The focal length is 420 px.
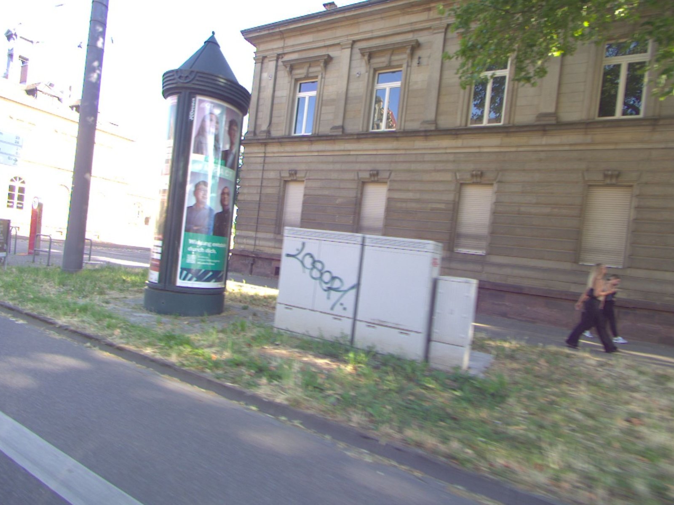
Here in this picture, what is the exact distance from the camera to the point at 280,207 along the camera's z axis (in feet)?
54.4

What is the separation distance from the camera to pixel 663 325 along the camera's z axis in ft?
34.2

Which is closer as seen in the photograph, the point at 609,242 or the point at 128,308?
the point at 128,308

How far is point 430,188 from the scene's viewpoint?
1360 cm

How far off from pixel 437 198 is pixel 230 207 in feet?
24.4

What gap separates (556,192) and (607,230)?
5.31 ft

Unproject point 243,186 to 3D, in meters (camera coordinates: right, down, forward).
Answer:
(-3.93, -2.68, 17.44)

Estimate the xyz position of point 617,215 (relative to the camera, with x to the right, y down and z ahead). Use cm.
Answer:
(752, -95, 1136)

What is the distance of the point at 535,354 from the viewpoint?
285 inches

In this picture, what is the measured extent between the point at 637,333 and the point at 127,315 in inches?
467

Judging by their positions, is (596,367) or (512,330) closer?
(596,367)

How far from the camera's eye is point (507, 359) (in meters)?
6.50

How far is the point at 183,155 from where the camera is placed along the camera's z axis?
7578 millimetres

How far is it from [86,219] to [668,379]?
12.7m

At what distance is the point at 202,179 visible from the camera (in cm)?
771

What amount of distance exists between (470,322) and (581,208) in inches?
315

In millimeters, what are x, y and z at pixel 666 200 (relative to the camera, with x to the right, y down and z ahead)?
(8259, -1253, 10650)

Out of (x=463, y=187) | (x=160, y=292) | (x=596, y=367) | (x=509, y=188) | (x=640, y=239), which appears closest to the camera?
(x=596, y=367)

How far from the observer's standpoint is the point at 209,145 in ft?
25.3

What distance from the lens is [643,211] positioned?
10840mm

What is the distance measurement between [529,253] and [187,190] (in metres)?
9.45

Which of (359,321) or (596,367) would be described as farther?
(596,367)

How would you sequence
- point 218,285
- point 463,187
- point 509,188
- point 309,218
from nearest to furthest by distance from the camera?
point 218,285
point 509,188
point 463,187
point 309,218
